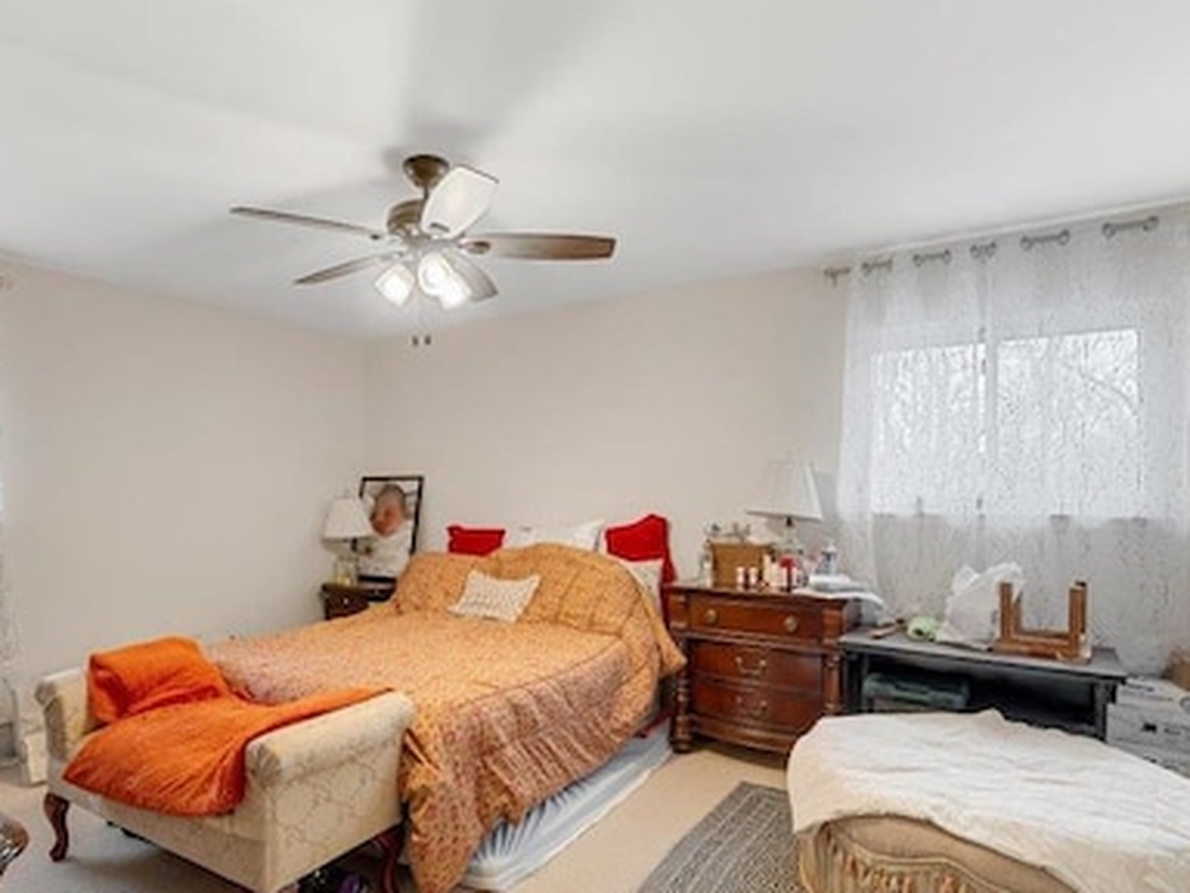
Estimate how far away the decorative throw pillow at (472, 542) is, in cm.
477.7
